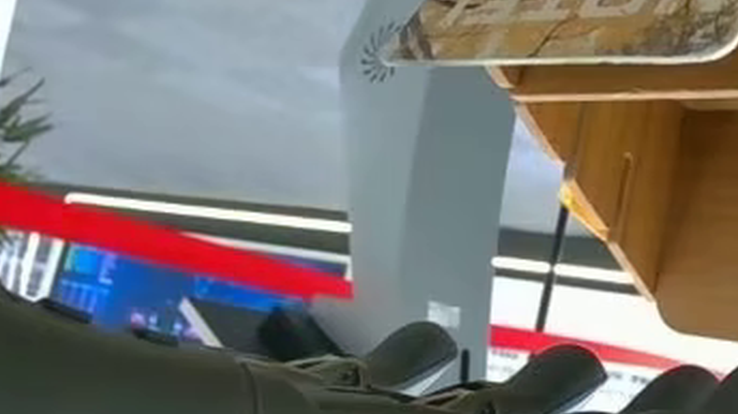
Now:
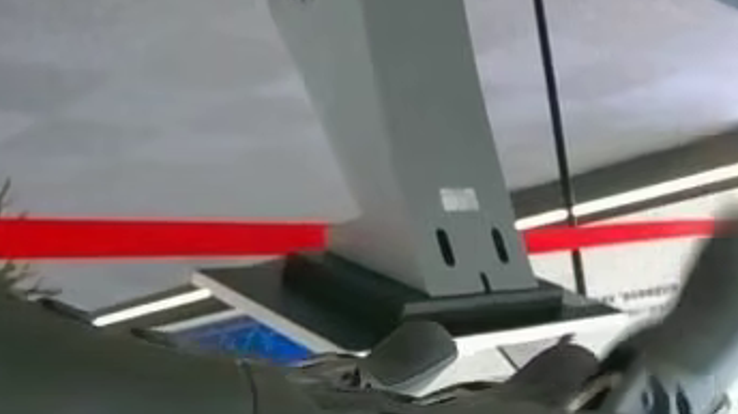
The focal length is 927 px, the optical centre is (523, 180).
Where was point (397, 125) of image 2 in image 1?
[413, 229]
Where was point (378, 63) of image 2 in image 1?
[417, 166]
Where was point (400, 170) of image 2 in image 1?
[400, 272]
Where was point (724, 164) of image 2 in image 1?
hidden
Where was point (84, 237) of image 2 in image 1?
[100, 227]
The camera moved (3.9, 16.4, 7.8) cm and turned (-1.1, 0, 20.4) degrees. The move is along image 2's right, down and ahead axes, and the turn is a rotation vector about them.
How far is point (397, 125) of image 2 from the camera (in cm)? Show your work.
In image 1: (413, 229)
Lens distortion: small
Without the rotation = (413, 229) rotated by (1.1, 0, -20.4) degrees = (434, 247)
Parallax in y = 247 − 125 = 122 px
Pixels from centre = 247 − 180 = 67 px
Depth = (focal length × move down − pixels from centre × move ahead) / parallax = (927 × 16.4 − 67 × 7.8) / 122 = (15202.8 − 522.6) / 122 = 14680.2 / 122 = 120.3 cm
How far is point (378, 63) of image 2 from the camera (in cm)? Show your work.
In image 1: (417, 166)
Lens distortion: small
Without the rotation = (417, 166) rotated by (1.1, 0, -20.4) degrees = (416, 186)
Parallax in y = 186 − 63 = 123 px
Pixels from centre = 186 − 180 = 6 px
Depth = (focal length × move down − pixels from centre × move ahead) / parallax = (927 × 16.4 − 6 × 7.8) / 123 = (15202.8 − 46.8) / 123 = 15156 / 123 = 123.2 cm
